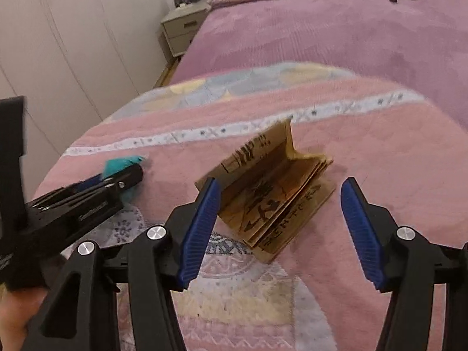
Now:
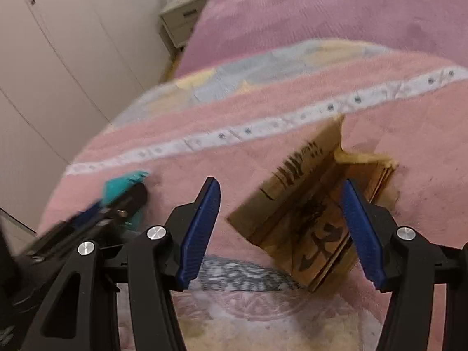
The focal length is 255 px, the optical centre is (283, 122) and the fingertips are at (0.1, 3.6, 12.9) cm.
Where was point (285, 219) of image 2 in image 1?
[242, 196]
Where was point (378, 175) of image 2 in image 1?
[313, 167]
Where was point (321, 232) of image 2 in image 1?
[264, 205]
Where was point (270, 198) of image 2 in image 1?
[227, 171]
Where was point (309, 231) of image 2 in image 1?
[257, 205]
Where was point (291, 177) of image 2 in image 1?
[244, 158]
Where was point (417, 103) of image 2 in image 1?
[364, 119]
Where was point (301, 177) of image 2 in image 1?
[252, 160]
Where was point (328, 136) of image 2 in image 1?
[276, 132]
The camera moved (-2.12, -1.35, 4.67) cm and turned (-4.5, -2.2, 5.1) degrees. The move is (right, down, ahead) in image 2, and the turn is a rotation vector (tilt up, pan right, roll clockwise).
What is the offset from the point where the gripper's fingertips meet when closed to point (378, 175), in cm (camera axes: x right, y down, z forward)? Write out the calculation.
Same point in image 1: (313, 167)
Lens distortion: too large to triangulate
Depth ≈ 12.9 cm
Right of the camera ≈ 5.1 cm
Down from the camera ≈ 2.8 cm
From the fingertips = (right, down, depth) − fingertips = (5.1, 2.8, 12.9) − (0.1, 3.6, 12.9) = (5.0, -0.8, 0.0) cm
Between the fingers? maybe
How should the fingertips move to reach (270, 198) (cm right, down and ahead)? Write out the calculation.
Same point in image 1: (227, 171)
Lens distortion: small
With the camera's turn undone = (227, 171) rotated by (4.5, 2.2, -5.1) degrees = (241, 154)
Shift in y = 154 − 198 = -44 px
Pixels from centre = 154 − 122 = 32 px
Depth = (focal length × move down − pixels from centre × move ahead) ÷ shift = (255 × (-1.35) − 32 × 4.67) ÷ (-44) = (-344.25 − 149.44) ÷ (-44) = -493.69 ÷ (-44) = 11.2 cm
Right of the camera = (x − centre x) × depth ÷ focal length = (270 − 283) × 11.2 ÷ 255 = -0.6 cm
Down from the camera = (y − centre y) × depth ÷ focal length = (198 − 122) × 11.2 ÷ 255 = 3.3 cm
From the fingertips = (right, down, depth) − fingertips = (-0.6, 3.3, 11.2) − (0.1, 3.6, 12.9) = (-0.7, -0.3, -1.7) cm
Between the fingers? yes
